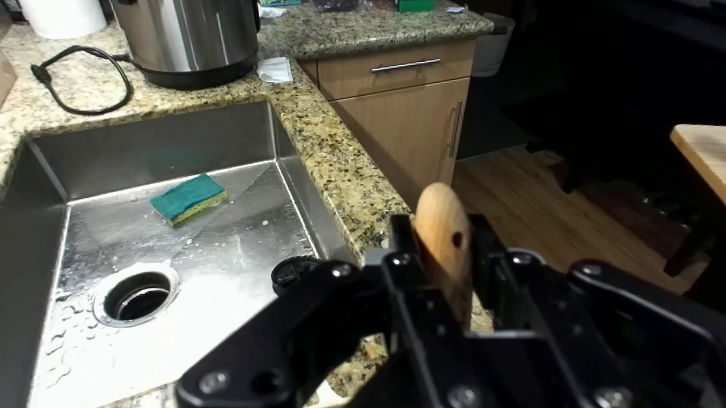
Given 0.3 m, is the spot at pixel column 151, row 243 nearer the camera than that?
no
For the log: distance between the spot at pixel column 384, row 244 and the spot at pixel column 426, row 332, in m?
0.384
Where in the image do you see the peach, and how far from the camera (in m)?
not in the image
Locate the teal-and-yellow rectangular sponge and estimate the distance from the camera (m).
column 190, row 198, 0.743 m
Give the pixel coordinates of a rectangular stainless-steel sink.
column 215, row 139
